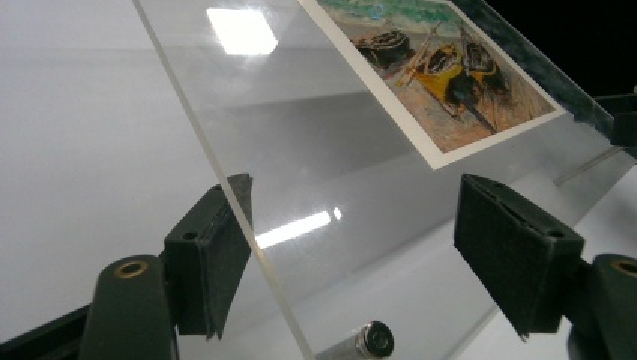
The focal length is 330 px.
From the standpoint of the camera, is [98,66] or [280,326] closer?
[280,326]

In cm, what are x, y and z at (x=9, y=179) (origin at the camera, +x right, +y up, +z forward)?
(-12.5, 0.0, 13.1)

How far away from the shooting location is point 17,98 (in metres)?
0.157

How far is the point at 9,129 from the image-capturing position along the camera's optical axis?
0.145 meters

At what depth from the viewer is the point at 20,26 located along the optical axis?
189 millimetres

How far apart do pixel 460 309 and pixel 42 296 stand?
0.179m

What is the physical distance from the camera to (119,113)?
0.174m

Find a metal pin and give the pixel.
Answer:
(368,341)

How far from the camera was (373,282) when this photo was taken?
0.149m

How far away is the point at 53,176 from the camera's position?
0.138 metres

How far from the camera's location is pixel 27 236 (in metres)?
0.120

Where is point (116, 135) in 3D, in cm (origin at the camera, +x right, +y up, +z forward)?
(-10.2, 2.3, 16.3)

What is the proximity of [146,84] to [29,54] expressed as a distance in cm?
5.9

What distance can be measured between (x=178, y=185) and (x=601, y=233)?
0.339 metres

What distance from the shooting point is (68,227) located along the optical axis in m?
0.127

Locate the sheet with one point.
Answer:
(316, 150)

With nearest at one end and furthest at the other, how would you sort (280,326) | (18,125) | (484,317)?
(280,326) < (18,125) < (484,317)

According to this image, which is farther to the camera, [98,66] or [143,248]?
[98,66]

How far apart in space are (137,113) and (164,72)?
0.143 ft
